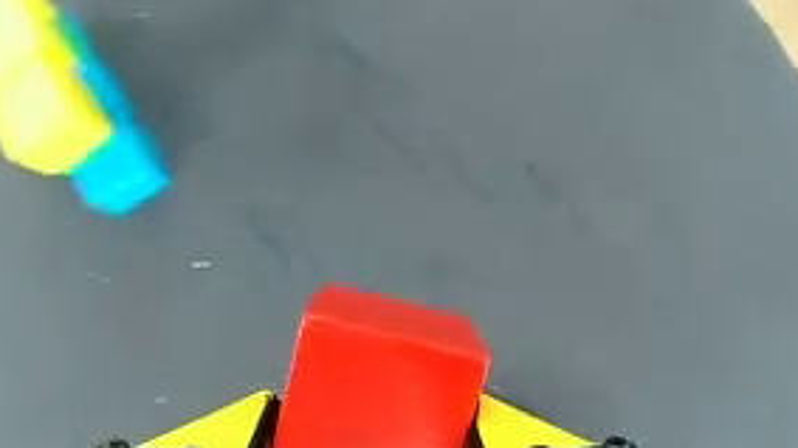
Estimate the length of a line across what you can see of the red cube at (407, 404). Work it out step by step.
True span ≈ 3.1 cm
Opposite edges: (289, 375), (473, 421)
Apparent span = √((473 − 289)² + (421 − 375)²) = 190 px
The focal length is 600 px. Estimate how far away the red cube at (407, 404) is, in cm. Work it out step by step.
Depth = focal length × true span ÷ apparent span = 600 × 3.1 ÷ 190 = 9.8 cm
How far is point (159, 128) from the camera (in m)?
0.276
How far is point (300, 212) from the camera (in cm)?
27.1
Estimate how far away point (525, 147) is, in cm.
27.9
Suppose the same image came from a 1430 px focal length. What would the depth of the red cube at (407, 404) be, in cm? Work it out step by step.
Depth = focal length × true span ÷ apparent span = 1430 × 3.1 ÷ 190 = 23.3 cm
